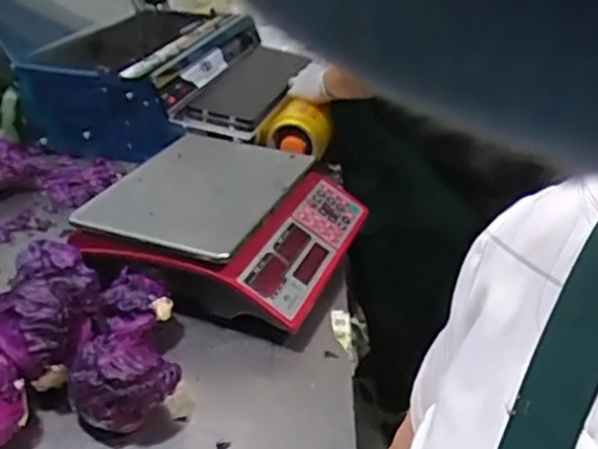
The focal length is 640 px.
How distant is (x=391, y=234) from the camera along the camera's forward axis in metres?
1.085

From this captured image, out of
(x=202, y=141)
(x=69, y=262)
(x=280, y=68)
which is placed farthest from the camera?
(x=280, y=68)

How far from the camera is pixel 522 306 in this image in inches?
10.48

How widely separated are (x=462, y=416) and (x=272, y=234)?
545 mm

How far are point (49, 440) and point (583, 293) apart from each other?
534mm

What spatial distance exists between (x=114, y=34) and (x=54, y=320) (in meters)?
0.931

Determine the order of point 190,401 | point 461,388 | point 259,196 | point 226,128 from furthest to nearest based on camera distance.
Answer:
point 226,128
point 259,196
point 190,401
point 461,388

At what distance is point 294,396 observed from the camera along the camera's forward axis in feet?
2.229

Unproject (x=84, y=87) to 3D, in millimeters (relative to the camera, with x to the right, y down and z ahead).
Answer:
(-344, -220, 1028)

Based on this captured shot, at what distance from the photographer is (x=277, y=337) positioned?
746mm

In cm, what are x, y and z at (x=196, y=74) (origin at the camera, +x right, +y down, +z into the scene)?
(-18.9, -27.6, 118.3)

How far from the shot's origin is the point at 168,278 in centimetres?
74.4

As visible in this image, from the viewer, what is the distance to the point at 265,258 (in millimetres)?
770

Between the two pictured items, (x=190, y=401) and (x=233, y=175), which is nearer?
(x=190, y=401)

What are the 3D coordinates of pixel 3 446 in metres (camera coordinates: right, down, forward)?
(-0.274, 0.206, 0.589)

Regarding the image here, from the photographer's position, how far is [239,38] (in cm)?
136.4

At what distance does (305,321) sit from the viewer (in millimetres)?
774

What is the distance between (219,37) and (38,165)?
1.533 feet

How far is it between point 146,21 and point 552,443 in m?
1.452

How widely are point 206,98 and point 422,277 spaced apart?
1.677ft

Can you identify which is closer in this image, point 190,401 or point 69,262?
point 190,401

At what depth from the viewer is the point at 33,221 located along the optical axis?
94.9 centimetres

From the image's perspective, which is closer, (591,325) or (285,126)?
(591,325)
